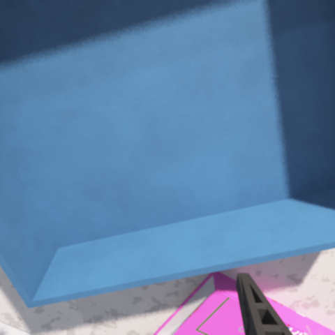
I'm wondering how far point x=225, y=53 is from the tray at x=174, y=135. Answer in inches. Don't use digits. two inches
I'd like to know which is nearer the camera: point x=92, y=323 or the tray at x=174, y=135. the tray at x=174, y=135
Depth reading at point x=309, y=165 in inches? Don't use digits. seven inches
